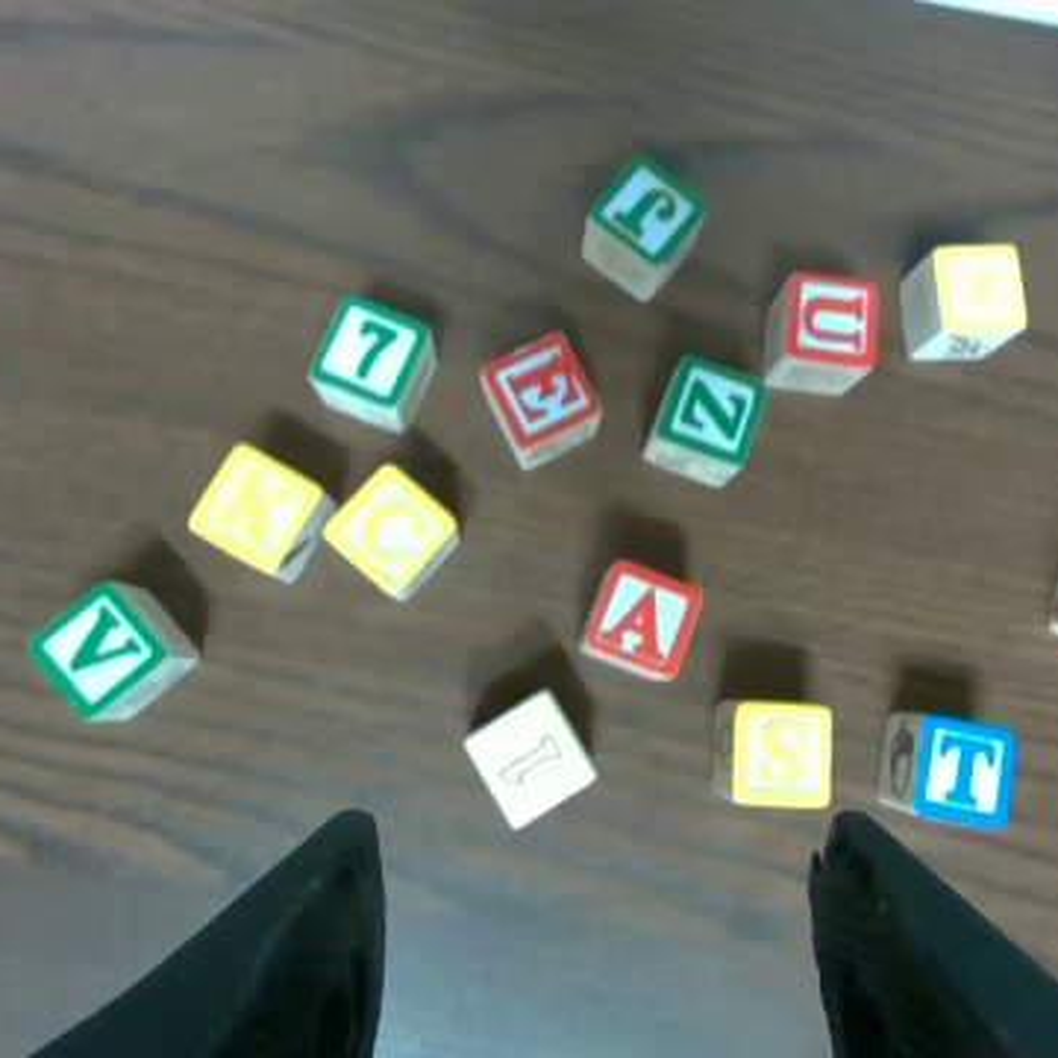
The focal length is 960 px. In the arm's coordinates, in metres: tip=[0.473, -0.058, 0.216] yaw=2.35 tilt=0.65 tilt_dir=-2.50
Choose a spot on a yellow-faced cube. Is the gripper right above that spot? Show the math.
Yellow-faced cube: at (392, 530)
Going straight down, the gripper lands at: (517, 766)
Offset right in the picture ≈ -0.039 m
Offset up in the picture ≈ 0.070 m
Picture right, in the arm's axes = (cos(yaw), sin(yaw)) = (cos(2.35), sin(2.35)) = (-0.703, 0.711)
Picture up, in the arm's axes = (-sin(yaw), cos(yaw)) = (-0.711, -0.703)
Move = offset right × picture right + offset up × picture up = -0.039 × (-0.703, 0.711) + 0.070 × (-0.711, -0.703) = (-0.022, -0.077) m
New position = tip + move = (0.473, -0.058) + (-0.022, -0.077) = (0.451, -0.135) m
Distance to move = √((-0.022)² + (-0.077)²) = 0.080 m
Lined up (within 0.02 m)? 0.080 ≥ 0.02, so no
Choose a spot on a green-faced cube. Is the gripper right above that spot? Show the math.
Green-faced cube: at (110, 650)
Going straight down, the gripper lands at: (517, 766)
Offset right in the picture ≈ -0.119 m
Offset up in the picture ≈ 0.032 m
Picture right, in the arm's axes = (cos(yaw), sin(yaw)) = (cos(2.35), sin(2.35)) = (-0.703, 0.711)
Picture up, in the arm's axes = (-sin(yaw), cos(yaw)) = (-0.711, -0.703)
Move = offset right × picture right + offset up × picture up = -0.119 × (-0.703, 0.711) + 0.032 × (-0.711, -0.703) = (0.061, -0.107) m
New position = tip + move = (0.473, -0.058) + (0.061, -0.107) = (0.534, -0.165) m
Distance to move = √(0.061² + (-0.107)²) = 0.123 m
Lined up (within 0.02 m)? 0.123 ≥ 0.02, so no
